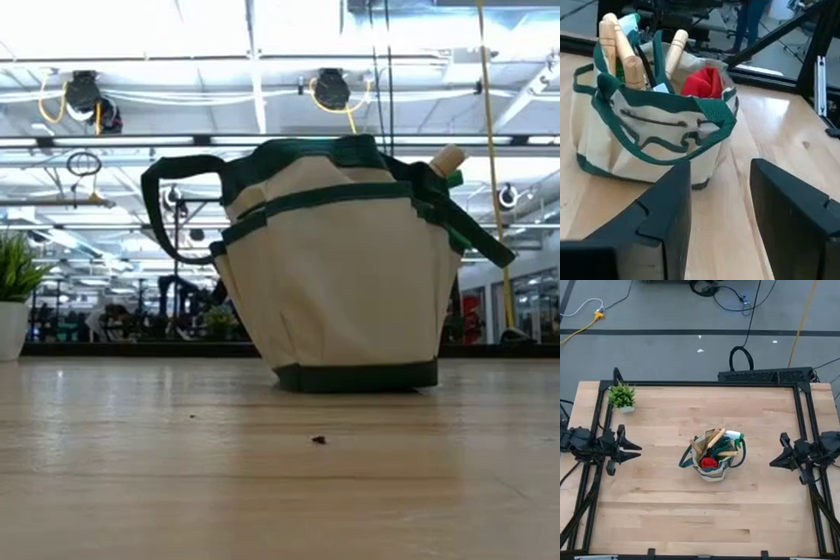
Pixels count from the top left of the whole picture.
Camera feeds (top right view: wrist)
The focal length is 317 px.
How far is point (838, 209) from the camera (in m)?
0.07
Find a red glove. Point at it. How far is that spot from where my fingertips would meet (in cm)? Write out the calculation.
Where the fingertips would meet: pixel (718, 170), depth ≈ 11.0 cm
Red glove: pixel (701, 83), depth ≈ 33.9 cm
Forward = object depth - fingertip depth = 33.9 - 11.0 = 22.9 cm
Right of the fingertips ≈ 0.3 cm
Down from the fingertips ≈ -5.3 cm
Distance = √(forward² + right² + down²) = √(22.9² + 0.3² + (-5.3)²) = 23.5 cm
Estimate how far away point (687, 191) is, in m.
0.09
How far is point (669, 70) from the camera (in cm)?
39.8
